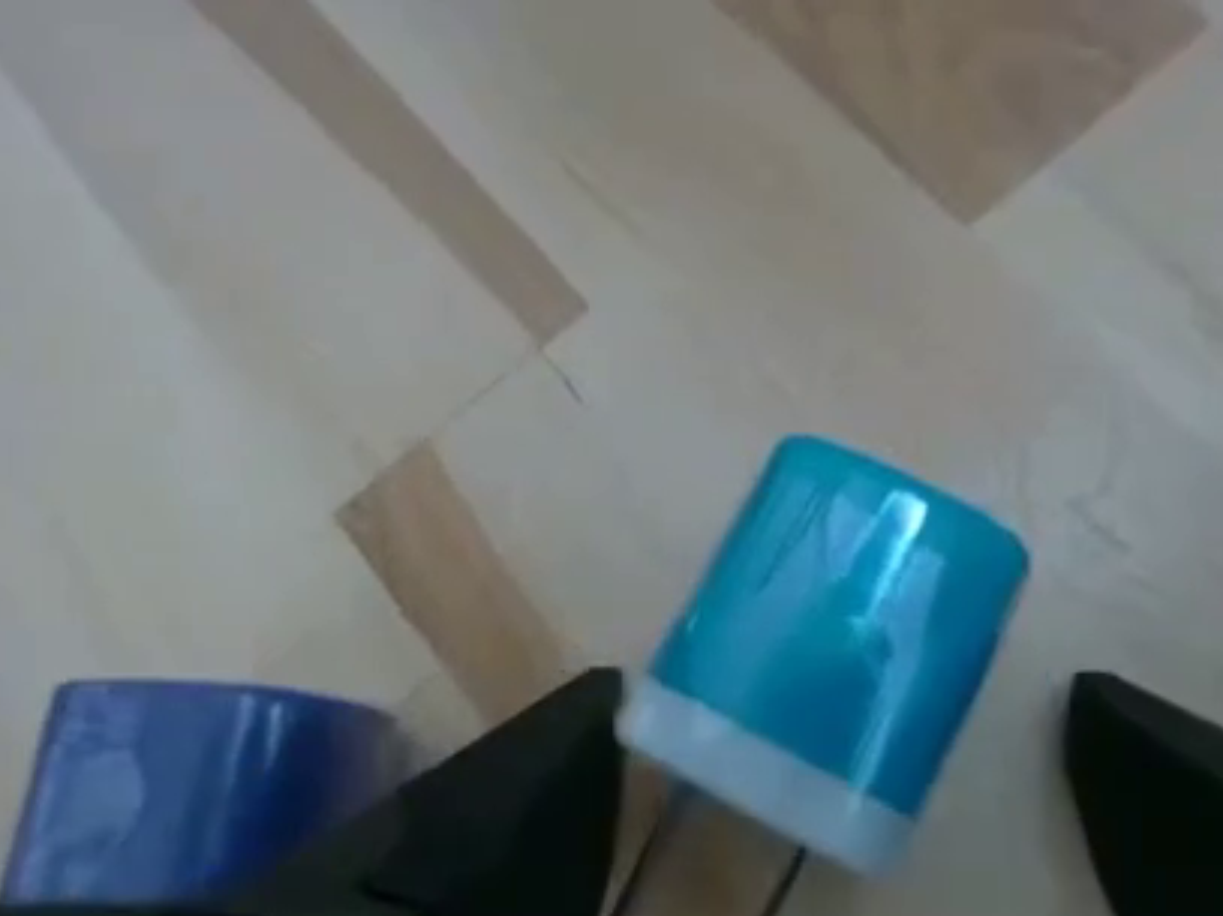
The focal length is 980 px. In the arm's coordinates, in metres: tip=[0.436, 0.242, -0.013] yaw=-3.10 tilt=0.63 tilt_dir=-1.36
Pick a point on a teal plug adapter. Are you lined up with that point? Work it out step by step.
Teal plug adapter: at (842, 653)
Going straight down, the gripper lands at: (853, 712)
Gap right in the picture ≈ 0.000 m
Gap up in the picture ≈ 0.002 m
Picture right, in the arm's axes = (cos(yaw), sin(yaw)) = (cos(-3.10), sin(-3.10)) = (-0.999, -0.042)
Picture up, in the arm's axes = (-sin(yaw), cos(yaw)) = (0.042, -0.999)
Move = gap right · picture right + gap up · picture up = 0.000 · (-0.999, -0.042) + 0.002 · (0.042, -0.999) = (0.000, -0.002) m
New position = tip + move = (0.436, 0.242) + (0.000, -0.002) = (0.436, 0.240) m
Length of the move = √(0.000² + (-0.002)²) = 0.002 m
Lined up (within 0.02 m)? 0.002 < 0.02, so yes
